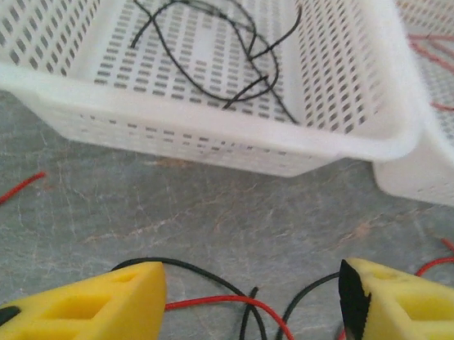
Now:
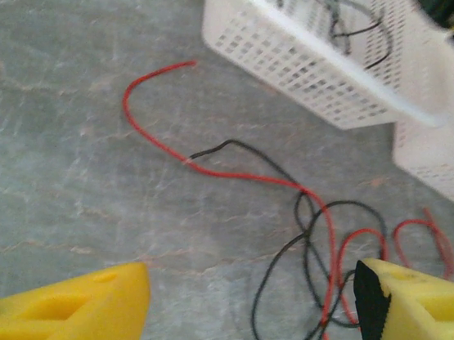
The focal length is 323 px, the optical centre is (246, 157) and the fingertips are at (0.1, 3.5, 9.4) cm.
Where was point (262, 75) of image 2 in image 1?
[156, 151]
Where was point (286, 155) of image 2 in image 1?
[218, 247]
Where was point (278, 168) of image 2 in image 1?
[207, 275]
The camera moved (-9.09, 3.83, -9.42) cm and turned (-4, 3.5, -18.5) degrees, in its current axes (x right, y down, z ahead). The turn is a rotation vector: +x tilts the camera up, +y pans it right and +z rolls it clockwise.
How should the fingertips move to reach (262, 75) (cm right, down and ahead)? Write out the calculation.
Same point in image 1: (156, 151)
Lens distortion: small
With the camera's turn undone = (156, 151) rotated by (4, -3.5, 18.5) degrees = (144, 96)
Parallax in x = 144 - 262 = -118 px
Pixels from centre = 144 - 246 = -102 px
Depth = (focal length * move right - pixels from centre * move ahead) / parallax = (323 * (-9.09) - (-102) * (-9.42)) / (-118) = (-2936.07 - 960.84) / (-118) = -3896.91 / (-118) = 33.0 cm
Right of the camera = (x - centre x) * depth / focal length = (262 - 246) * 33.0 / 323 = 1.6 cm
Down from the camera = (y - centre y) * depth / focal length = (75 - 157) * 33.0 / 323 = -8.4 cm
Offset = (right, down, depth) - fingertips = (1.6, -8.4, 33.0) - (0.1, 3.5, 9.4) = (1.5, -11.9, 23.6) cm
If I closed now, would that point be between the fingertips? no
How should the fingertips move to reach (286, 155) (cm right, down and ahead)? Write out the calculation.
Same point in image 1: (218, 247)
Lens distortion: small
With the camera's turn undone = (218, 247) rotated by (4, -3.5, 18.5) degrees = (175, 208)
Parallax in x = 175 - 286 = -111 px
Pixels from centre = 175 - 246 = -71 px
Depth = (focal length * move right - pixels from centre * move ahead) / parallax = (323 * (-9.09) - (-71) * (-9.42)) / (-111) = (-2936.07 - 668.82) / (-111) = -3604.89 / (-111) = 32.5 cm
Right of the camera = (x - centre x) * depth / focal length = (286 - 246) * 32.5 / 323 = 4.0 cm
Down from the camera = (y - centre y) * depth / focal length = (155 - 157) * 32.5 / 323 = -0.2 cm
Offset = (right, down, depth) - fingertips = (4.0, -0.2, 32.5) - (0.1, 3.5, 9.4) = (3.9, -3.7, 23.1) cm
If I closed now, would that point be between the fingertips? no
